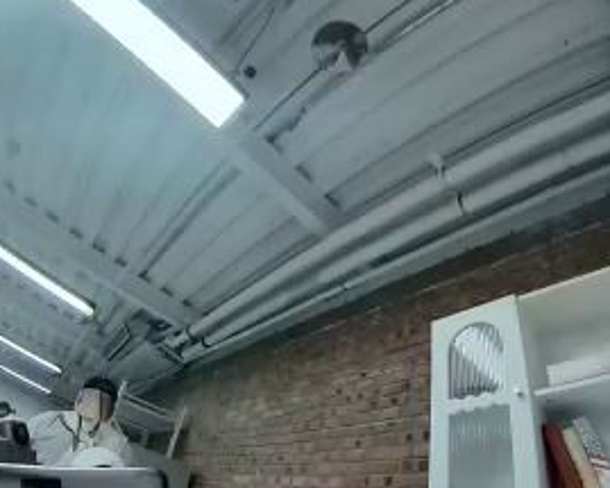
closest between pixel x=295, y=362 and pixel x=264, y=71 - Pixel x=264, y=71.
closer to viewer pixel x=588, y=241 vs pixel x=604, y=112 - Pixel x=604, y=112.
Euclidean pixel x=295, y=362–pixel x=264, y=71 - 1.7 m.
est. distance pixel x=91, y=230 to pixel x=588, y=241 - 3.5 m.
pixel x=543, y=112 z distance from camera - 1.4 m.
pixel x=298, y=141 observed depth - 2.0 m.
